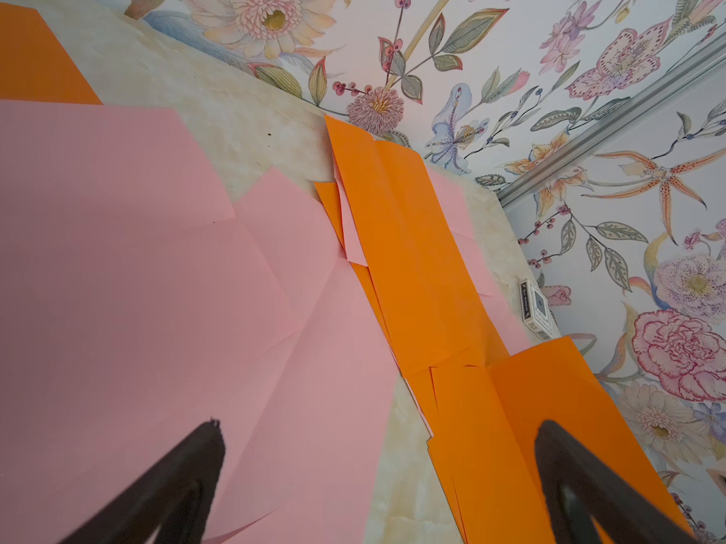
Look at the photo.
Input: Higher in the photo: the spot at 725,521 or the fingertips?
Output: the fingertips
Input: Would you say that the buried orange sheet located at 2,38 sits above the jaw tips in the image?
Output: yes
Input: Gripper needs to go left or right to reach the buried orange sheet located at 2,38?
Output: left
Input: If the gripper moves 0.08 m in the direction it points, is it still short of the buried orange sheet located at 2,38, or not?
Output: yes
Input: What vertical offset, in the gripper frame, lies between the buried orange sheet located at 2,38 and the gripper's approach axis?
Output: 0.115 m up
